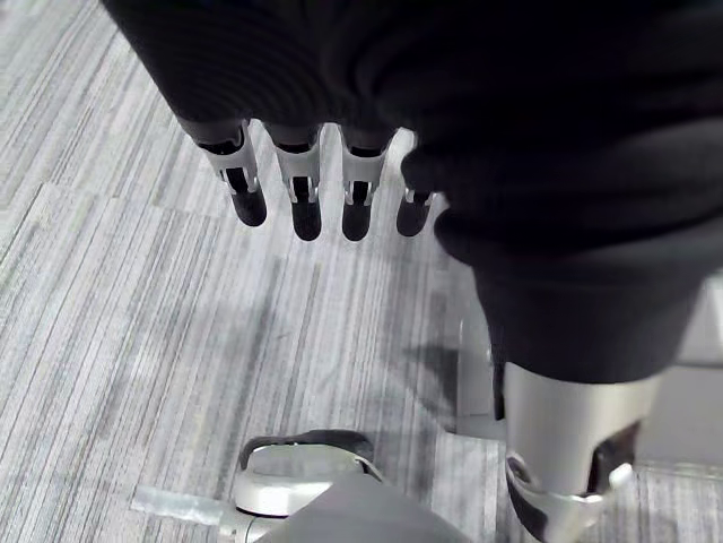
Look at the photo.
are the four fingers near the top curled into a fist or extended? extended
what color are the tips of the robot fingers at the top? The fingertips are black.
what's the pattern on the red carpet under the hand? The carpet isn't red, it's grey with a streaky striped pattern.
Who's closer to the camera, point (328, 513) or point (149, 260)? point (328, 513)
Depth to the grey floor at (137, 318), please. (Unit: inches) about 21.7 in
